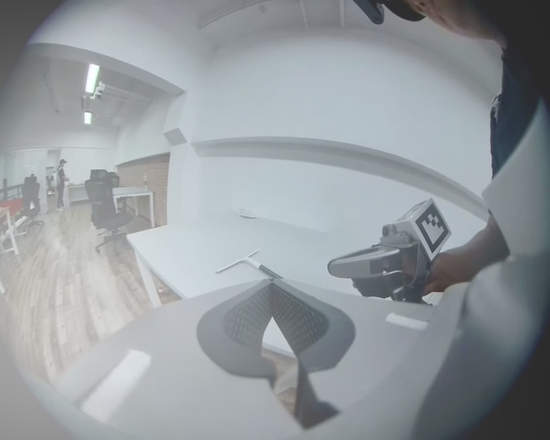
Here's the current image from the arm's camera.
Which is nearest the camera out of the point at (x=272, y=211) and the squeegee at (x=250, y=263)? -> the squeegee at (x=250, y=263)
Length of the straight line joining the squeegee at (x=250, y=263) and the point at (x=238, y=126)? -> 1222 millimetres
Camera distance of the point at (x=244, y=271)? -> 460 millimetres
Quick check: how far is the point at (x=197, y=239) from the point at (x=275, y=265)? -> 431 millimetres
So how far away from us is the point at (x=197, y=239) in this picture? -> 630 millimetres
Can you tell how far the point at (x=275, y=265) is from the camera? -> 529 millimetres
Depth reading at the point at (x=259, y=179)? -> 1243 millimetres
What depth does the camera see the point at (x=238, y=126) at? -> 1071 millimetres
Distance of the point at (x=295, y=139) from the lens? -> 972 millimetres
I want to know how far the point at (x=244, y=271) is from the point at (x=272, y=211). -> 845 millimetres
